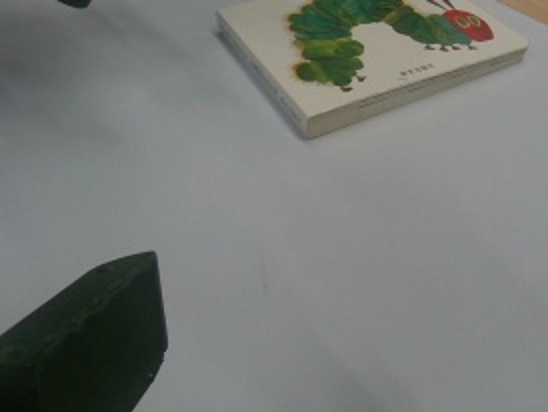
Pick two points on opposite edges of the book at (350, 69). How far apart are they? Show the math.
Real span ≈ 16.3 cm
Opposite edges: (253, 69), (499, 69)
Apparent span = 499 - 253 = 246 px
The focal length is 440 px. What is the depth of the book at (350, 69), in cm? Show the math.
Distance = focal length · real span / apparent span = 440 · 16.3 / 246 = 29.2 cm
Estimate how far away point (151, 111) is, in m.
0.251
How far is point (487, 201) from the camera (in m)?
0.225
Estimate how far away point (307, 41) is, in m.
0.275
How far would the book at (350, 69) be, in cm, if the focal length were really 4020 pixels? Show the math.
Distance = focal length · real span / apparent span = 4020 · 16.3 / 246 = 266.4 cm
